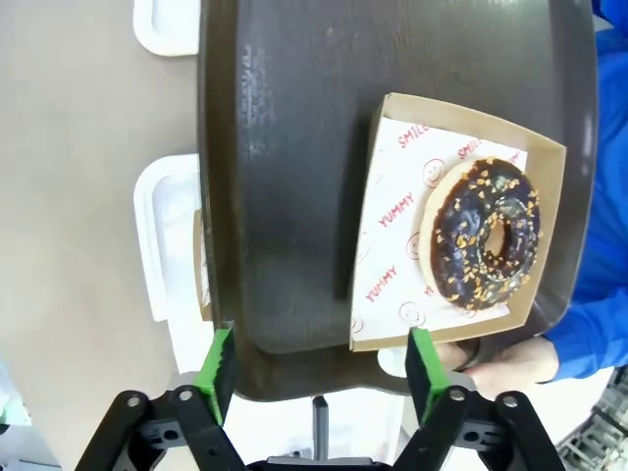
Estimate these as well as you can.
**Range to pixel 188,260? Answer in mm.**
386

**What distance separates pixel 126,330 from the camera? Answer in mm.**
388

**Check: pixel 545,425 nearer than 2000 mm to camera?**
yes

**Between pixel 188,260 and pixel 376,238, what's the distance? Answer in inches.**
11.1

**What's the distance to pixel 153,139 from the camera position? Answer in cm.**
34.3

